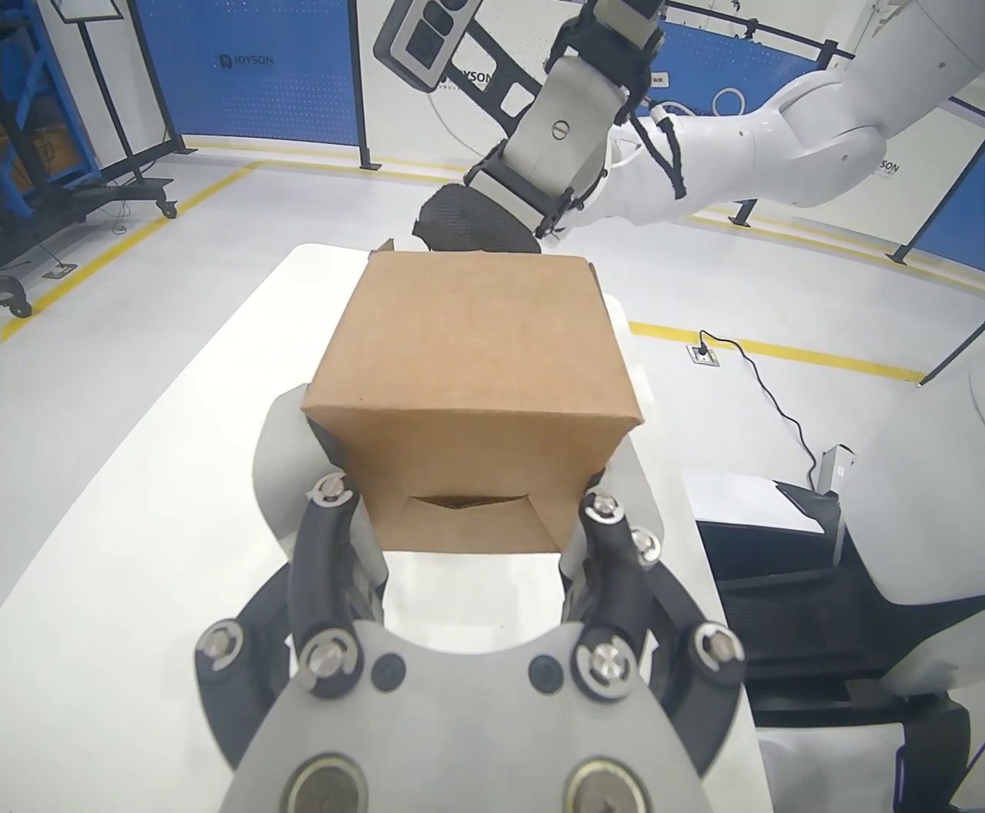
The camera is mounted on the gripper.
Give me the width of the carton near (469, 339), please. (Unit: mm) I'd say 78 mm.
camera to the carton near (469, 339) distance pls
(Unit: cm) Looks like 9.7 cm.
